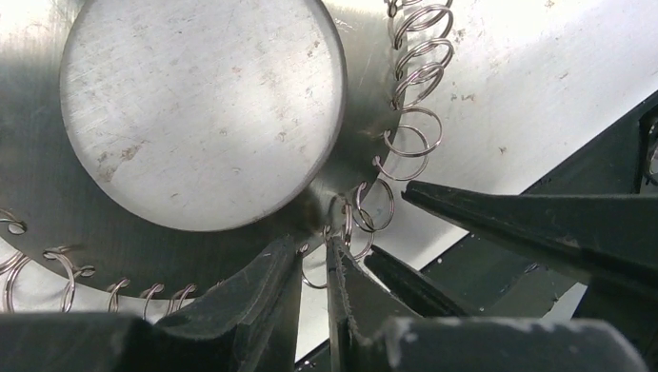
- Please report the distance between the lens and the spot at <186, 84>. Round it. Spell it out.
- Twelve centimetres.
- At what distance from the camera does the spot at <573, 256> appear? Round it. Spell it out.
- Eleven centimetres.
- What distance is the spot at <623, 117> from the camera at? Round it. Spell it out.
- Twenty-six centimetres.
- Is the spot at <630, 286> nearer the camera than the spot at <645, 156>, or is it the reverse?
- The spot at <630, 286>.
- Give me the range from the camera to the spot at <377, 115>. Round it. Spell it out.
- Sixteen centimetres.
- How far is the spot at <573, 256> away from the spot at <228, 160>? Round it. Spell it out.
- Eleven centimetres.
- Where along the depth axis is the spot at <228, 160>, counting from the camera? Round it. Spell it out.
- Fourteen centimetres.
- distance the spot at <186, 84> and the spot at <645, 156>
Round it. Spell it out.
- Thirty-one centimetres.
